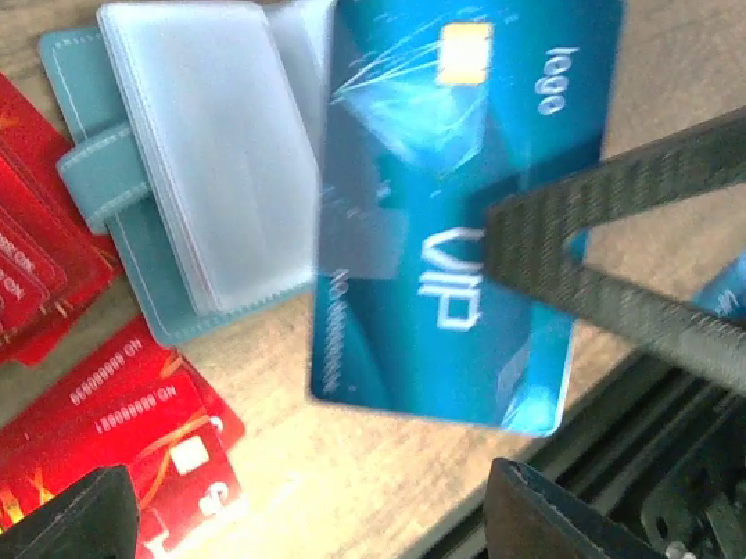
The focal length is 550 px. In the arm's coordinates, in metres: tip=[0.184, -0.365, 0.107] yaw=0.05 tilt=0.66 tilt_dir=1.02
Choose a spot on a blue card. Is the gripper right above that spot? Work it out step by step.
Blue card: at (470, 100)
Spot straight below the gripper: (196, 428)
Gap right in the image ≈ 0.029 m
Gap up in the image ≈ 0.074 m
Image right, in the arm's axes = (cos(yaw), sin(yaw)) = (cos(0.05), sin(0.05)) = (0.999, 0.050)
Image up, in the arm's axes = (-sin(yaw), cos(yaw)) = (-0.050, 0.999)
Move = gap right · image right + gap up · image up = 0.029 · (0.999, 0.050) + 0.074 · (-0.050, 0.999) = (0.025, 0.075) m
Goal = tip + move = (0.184, -0.365) + (0.025, 0.075) = (0.209, -0.290) m
Length of the move = √(0.025² + 0.075²) = 0.079 m
Lined up (within 0.02 m)? 0.079 ≥ 0.02, so no
